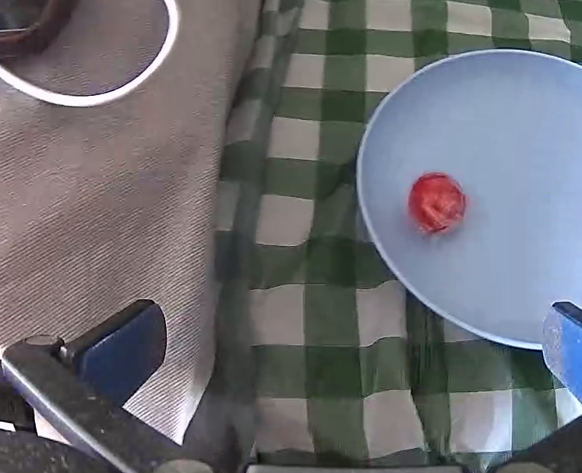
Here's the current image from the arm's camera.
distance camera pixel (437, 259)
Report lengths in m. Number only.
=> 0.298
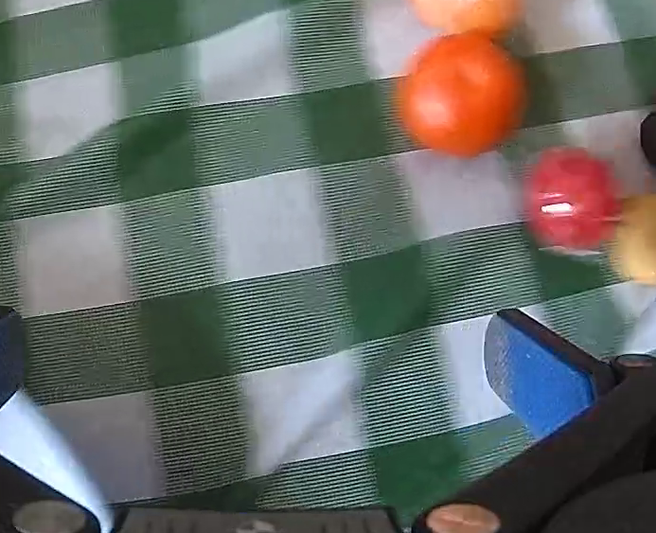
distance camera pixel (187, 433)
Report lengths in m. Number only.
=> 0.195
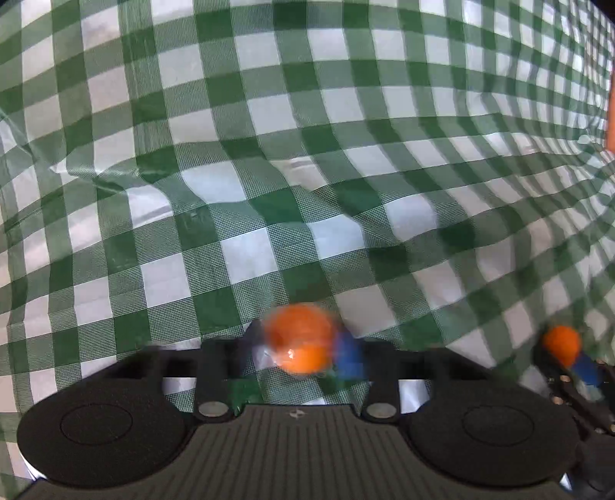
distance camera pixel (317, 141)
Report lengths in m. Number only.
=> 0.206
